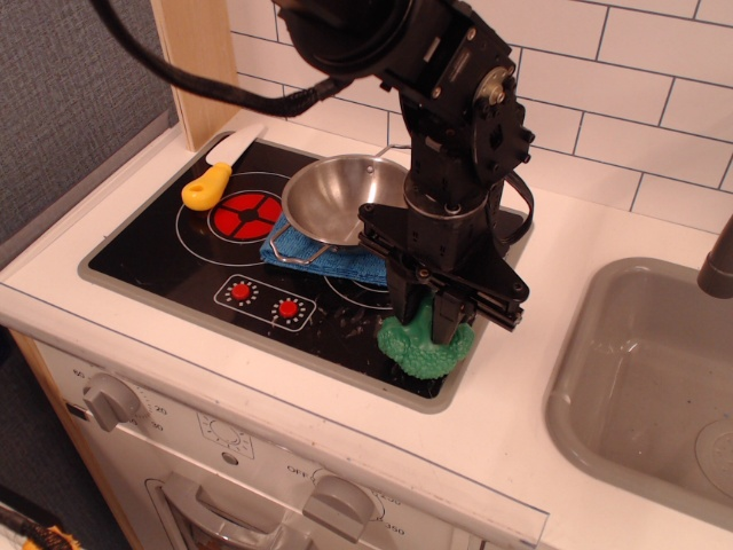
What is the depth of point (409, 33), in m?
0.202
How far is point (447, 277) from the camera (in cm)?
37.5
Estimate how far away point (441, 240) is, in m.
0.340
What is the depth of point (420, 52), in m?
0.234
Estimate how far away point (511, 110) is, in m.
0.285
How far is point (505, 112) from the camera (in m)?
0.282
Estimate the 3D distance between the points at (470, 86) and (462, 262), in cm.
12.0
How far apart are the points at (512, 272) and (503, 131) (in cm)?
8.8
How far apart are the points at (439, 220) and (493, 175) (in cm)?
3.2
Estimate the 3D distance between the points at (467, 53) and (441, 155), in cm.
6.2
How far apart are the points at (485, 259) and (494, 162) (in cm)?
7.2
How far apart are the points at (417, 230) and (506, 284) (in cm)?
5.2
